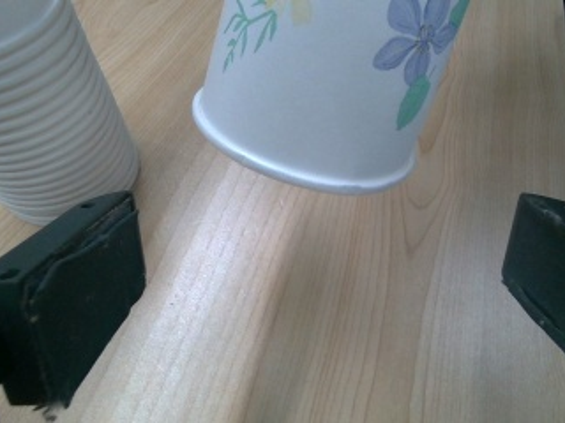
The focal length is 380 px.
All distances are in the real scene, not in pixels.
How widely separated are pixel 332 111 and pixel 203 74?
201mm

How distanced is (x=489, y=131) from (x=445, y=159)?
1.73 inches

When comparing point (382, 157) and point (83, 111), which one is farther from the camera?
point (83, 111)

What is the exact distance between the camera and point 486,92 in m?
0.267

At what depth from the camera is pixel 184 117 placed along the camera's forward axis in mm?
245

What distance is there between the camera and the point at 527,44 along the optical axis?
299 mm

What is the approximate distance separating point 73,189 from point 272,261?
0.329 ft

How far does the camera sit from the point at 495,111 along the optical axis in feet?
0.841

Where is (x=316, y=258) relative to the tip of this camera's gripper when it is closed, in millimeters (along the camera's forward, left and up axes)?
(83, -3, -16)

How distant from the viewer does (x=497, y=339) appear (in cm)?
17.6

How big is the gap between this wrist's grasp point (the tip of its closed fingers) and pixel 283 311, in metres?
0.080

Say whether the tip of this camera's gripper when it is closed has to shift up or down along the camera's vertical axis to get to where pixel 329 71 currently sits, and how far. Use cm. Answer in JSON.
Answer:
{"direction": "up", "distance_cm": 3.9}

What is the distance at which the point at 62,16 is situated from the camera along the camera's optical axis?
0.143 meters

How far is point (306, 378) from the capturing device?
16.6cm

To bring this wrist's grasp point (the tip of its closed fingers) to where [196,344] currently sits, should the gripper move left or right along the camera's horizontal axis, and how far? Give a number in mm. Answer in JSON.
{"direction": "left", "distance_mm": 53}

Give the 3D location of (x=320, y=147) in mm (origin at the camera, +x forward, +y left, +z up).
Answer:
(96, -10, 16)

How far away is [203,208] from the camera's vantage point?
8.27 inches

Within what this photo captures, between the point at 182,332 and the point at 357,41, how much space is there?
14.4 cm

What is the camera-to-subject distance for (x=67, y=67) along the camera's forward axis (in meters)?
0.150

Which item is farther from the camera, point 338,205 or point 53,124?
point 338,205

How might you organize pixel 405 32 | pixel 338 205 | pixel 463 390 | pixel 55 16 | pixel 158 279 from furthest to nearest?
pixel 338 205 > pixel 158 279 > pixel 463 390 > pixel 55 16 > pixel 405 32

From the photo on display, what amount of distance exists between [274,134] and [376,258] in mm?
121

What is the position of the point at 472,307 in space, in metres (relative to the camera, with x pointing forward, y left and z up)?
(0.184, -0.094, -0.047)

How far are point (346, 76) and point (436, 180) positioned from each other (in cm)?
15.9

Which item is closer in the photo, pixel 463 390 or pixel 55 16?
pixel 55 16

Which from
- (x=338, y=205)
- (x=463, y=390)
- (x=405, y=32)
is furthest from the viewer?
(x=338, y=205)

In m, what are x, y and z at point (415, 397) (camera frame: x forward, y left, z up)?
(0.162, -0.058, -0.081)
